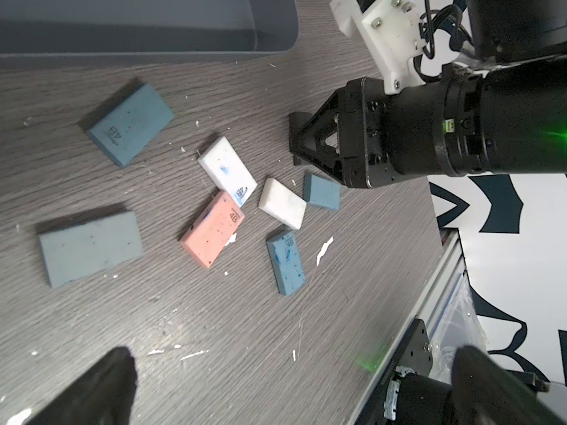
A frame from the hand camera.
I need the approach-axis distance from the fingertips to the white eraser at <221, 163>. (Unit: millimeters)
153 millimeters
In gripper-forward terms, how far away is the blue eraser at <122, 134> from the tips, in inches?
4.5 inches
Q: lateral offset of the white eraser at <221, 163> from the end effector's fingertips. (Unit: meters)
Left 0.047 meters
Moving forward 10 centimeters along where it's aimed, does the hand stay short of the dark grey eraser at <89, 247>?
No
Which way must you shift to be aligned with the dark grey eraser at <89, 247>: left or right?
Left
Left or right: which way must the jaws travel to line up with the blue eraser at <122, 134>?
Left
